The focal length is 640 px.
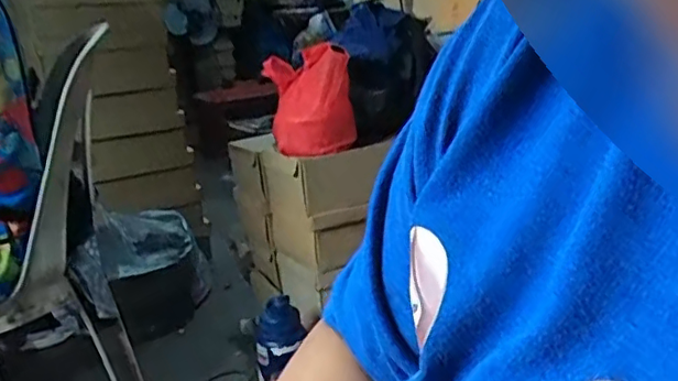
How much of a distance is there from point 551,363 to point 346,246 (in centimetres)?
98.4

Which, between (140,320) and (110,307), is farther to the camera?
(140,320)

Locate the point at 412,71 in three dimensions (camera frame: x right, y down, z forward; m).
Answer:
(0.141, -0.229, 1.238)

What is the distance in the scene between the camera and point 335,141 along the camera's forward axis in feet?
3.72

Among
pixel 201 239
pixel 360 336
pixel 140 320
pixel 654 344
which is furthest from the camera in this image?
pixel 201 239

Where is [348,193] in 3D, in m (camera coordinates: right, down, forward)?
(0.017, 0.005, 1.152)

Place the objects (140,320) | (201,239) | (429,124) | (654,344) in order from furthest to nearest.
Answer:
1. (201,239)
2. (140,320)
3. (429,124)
4. (654,344)

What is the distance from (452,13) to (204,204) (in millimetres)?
1225

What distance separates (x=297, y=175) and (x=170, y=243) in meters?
0.73

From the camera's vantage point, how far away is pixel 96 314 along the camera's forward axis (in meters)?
1.04

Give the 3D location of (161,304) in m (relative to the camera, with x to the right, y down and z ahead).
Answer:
(-0.431, 0.276, 1.564)

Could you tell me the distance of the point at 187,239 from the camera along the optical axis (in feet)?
5.68

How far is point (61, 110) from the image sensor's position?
872 millimetres

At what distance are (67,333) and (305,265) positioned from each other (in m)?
0.67

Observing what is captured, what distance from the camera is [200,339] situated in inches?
65.00

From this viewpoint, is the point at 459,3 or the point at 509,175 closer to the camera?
the point at 509,175

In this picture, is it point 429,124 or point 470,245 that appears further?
point 429,124

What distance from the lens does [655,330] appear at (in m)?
0.16

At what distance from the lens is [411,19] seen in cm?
127.5

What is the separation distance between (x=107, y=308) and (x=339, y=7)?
5.772 feet

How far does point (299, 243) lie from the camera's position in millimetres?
1249

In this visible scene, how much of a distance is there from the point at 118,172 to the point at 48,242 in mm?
890

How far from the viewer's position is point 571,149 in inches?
7.47
